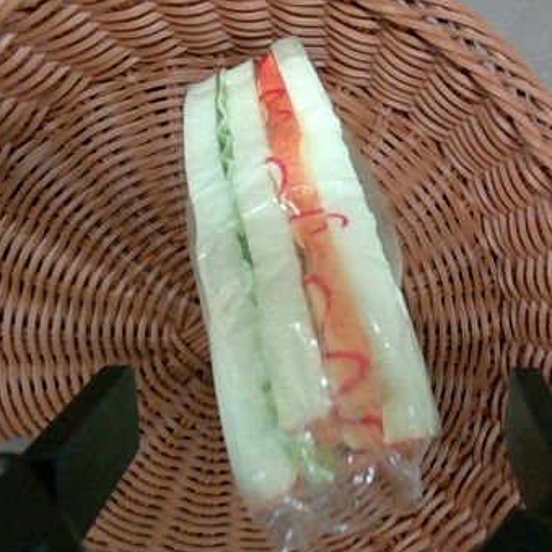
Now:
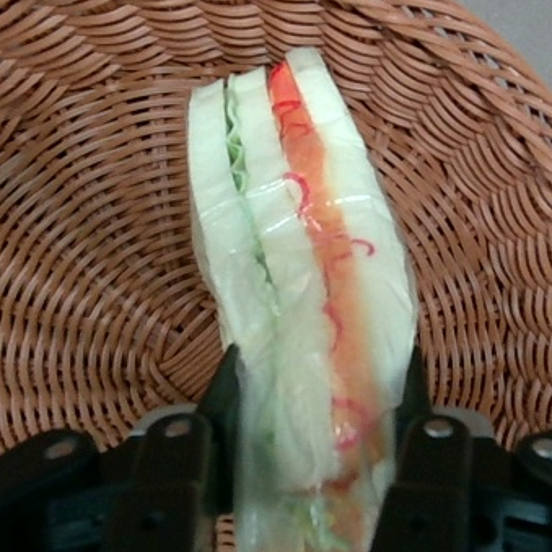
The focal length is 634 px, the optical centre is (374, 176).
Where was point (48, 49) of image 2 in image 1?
[74, 44]
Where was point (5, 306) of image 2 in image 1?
[38, 282]
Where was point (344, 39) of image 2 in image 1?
[345, 30]
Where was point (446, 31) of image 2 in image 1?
[439, 20]
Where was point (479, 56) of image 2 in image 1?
[469, 42]
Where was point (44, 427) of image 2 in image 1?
[75, 392]
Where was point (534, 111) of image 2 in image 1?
[521, 92]
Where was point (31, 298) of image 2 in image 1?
[62, 274]
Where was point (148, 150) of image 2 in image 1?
[167, 135]
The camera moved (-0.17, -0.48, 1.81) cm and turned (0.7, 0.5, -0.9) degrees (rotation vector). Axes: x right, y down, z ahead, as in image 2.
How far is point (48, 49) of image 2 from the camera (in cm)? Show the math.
Same point in image 1: (74, 44)
Lens distortion: small
With the camera's turn undone = (74, 44) rotated by (-0.7, -0.5, 0.9) degrees = (70, 47)
Shift in x = 70 - 48 = 22 px
Pixels from centre = 70 - 374 = -304 px
Depth = (focal length × move right - pixels from centre × move ahead) / shift = (634 × (-0.17) - (-304) × 1.81) / 22 = (-107.78 - (-550.24)) / 22 = 442.46 / 22 = 20.1 cm
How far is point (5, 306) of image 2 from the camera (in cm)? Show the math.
Same point in image 1: (38, 282)
Lens distortion: small
With the camera's turn undone = (38, 282) rotated by (-0.7, -0.5, 0.9) degrees = (28, 285)
Shift in x = 28 - 5 = 23 px
Pixels from centre = 28 - 374 = -346 px
Depth = (focal length × move right - pixels from centre × move ahead) / shift = (634 × (-0.17) - (-346) × 1.81) / 23 = (-107.78 - (-626.26)) / 23 = 518.48 / 23 = 22.5 cm
